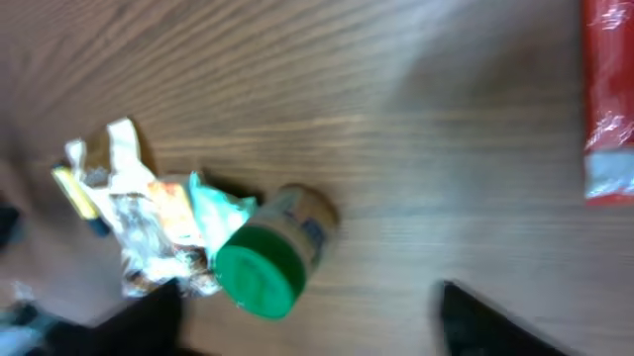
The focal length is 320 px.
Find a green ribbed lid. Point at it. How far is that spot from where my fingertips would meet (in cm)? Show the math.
Where the fingertips would meet: pixel (313, 294), depth ≈ 9.5 cm
Green ribbed lid: pixel (261, 273), depth ≈ 21.1 cm
Ahead = object depth - fingertip depth = 21.1 - 9.5 = 11.6 cm
Right of the fingertips ≈ -3.5 cm
Down from the fingertips ≈ 2.9 cm
Total distance = √(ahead² + right² + down²) = √(11.6² + (-3.5)² + 2.9²) = 12.5 cm
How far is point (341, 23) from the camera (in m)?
0.20
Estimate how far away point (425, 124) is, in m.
0.20
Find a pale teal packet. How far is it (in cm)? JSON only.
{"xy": [223, 212], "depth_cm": 28.3}
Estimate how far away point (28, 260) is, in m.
0.72
